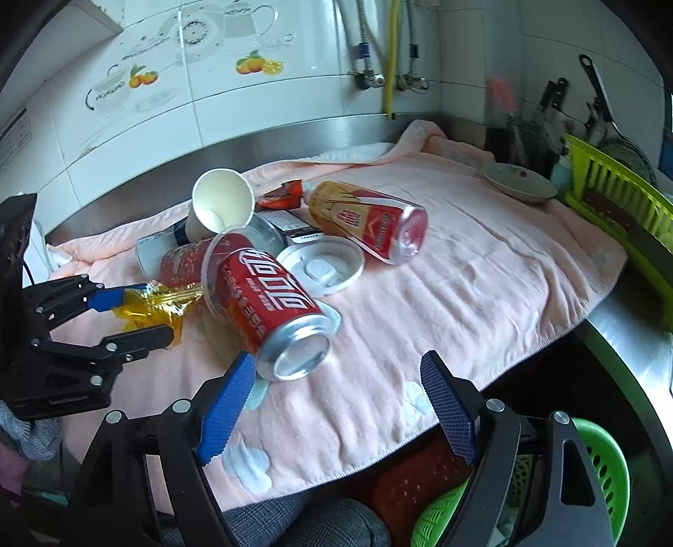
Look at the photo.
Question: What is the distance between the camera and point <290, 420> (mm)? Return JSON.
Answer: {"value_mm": 168}

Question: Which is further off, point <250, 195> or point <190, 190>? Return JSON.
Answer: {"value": "point <190, 190>"}

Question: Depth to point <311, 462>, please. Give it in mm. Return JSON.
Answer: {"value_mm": 153}

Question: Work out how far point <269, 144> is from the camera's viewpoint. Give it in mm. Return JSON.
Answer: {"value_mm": 469}

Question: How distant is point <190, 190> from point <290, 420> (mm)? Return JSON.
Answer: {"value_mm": 488}

